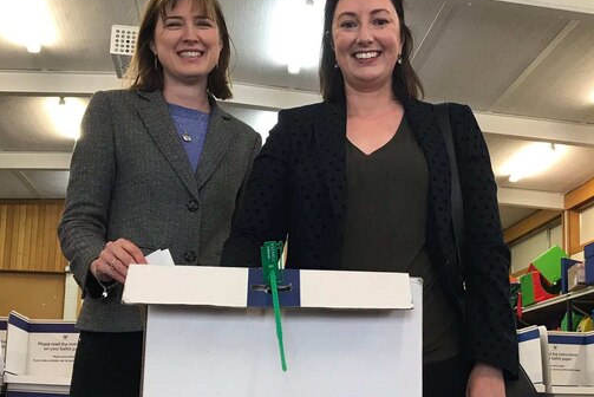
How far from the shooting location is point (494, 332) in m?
1.16

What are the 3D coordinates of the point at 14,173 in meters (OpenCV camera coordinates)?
(-3.90, -0.34, 11.69)

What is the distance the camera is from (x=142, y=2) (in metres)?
6.62

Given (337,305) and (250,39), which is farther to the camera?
(250,39)

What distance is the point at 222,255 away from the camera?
127cm

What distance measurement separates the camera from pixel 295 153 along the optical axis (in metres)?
1.31

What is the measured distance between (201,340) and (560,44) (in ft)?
21.5

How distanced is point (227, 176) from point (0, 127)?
9.02m

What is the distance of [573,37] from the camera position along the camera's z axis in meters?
6.76

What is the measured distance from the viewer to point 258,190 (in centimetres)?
129

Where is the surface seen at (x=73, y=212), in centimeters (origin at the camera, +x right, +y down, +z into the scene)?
(-35, 2, 132)

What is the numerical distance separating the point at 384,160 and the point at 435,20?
558 cm

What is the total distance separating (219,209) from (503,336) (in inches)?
20.5

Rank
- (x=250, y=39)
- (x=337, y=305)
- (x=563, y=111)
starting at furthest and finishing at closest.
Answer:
(x=563, y=111) > (x=250, y=39) > (x=337, y=305)

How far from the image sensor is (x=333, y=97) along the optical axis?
143 centimetres

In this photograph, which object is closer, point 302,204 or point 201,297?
point 201,297

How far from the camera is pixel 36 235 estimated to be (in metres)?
13.3

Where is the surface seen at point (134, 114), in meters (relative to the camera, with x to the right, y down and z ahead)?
(-0.27, -0.14, 1.42)

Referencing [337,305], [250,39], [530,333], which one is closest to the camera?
[337,305]

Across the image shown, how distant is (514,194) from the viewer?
11.6 m

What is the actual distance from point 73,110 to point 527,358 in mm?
5648

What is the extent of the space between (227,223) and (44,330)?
5.08m

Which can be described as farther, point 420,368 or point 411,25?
point 411,25
